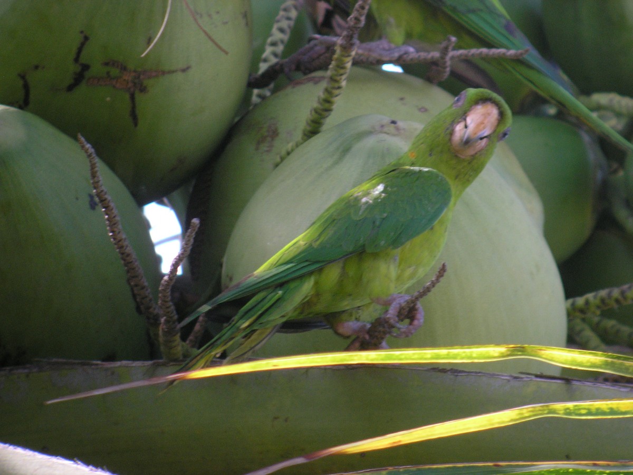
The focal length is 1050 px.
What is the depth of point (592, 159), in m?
0.858
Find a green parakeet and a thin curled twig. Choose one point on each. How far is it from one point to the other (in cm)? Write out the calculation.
Green parakeet: pixel (370, 234), depth ~ 61.7 cm
Thin curled twig: pixel (367, 57), depth ~ 79.8 cm
Offset across the image ~ 13.4 cm
Depth offset = 79.8 - 61.7 = 18.1 cm
Total distance = sqrt(offset across the image**2 + depth offset**2) = sqrt(13.4**2 + 18.1**2) = 22.5 cm
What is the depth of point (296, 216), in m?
0.624
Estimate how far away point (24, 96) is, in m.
0.655
